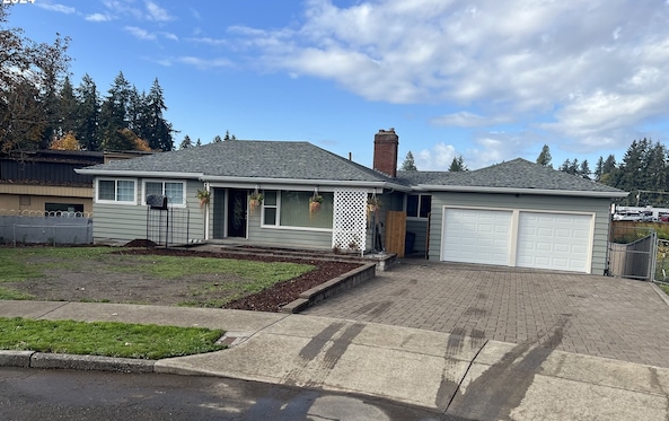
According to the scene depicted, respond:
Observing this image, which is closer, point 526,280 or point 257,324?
point 257,324

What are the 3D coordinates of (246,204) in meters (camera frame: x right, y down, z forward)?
(-3.24, -0.20, 17.12)

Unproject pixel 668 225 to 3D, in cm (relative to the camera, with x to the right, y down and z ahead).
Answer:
(2272, 100, 3090)

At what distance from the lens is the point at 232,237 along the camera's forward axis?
56.0 feet

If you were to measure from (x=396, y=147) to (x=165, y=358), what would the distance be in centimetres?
1612

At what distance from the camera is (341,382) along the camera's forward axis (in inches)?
188

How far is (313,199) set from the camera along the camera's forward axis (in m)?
14.7

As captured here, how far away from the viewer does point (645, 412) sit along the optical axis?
13.9 ft

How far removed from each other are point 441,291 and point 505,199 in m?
6.46

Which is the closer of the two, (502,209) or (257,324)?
(257,324)

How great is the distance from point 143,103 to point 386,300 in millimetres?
78013

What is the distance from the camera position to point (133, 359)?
16.8 ft

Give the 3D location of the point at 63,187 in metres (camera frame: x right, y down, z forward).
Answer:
(-15.54, -1.29, 26.92)

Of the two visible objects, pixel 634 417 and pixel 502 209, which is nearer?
pixel 634 417

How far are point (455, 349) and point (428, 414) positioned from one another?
5.62 ft

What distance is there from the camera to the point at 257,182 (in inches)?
609

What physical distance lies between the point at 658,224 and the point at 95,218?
3418cm

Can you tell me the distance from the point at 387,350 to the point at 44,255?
465 inches

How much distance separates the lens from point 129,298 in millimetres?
8012

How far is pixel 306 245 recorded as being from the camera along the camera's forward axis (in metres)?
15.7

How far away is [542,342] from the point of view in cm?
632

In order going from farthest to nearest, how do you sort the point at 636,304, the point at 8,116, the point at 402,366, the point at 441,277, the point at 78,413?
the point at 8,116 → the point at 441,277 → the point at 636,304 → the point at 402,366 → the point at 78,413

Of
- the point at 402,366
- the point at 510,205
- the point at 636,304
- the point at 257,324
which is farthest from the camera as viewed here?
the point at 510,205
